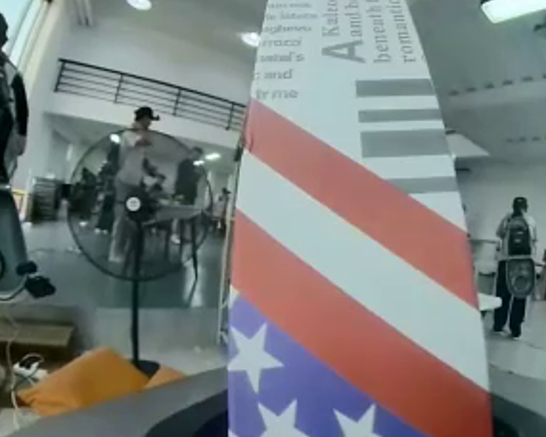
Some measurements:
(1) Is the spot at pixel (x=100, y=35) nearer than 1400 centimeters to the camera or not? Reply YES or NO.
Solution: YES
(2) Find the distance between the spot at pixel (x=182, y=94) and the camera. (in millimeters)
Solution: 7669 millimeters
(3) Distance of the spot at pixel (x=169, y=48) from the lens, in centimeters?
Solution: 725.8 centimeters
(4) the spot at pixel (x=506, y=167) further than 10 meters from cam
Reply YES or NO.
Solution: NO
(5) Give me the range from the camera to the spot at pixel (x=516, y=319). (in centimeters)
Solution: 228.8 centimeters
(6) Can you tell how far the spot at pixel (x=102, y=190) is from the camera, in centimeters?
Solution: 164.7 centimeters
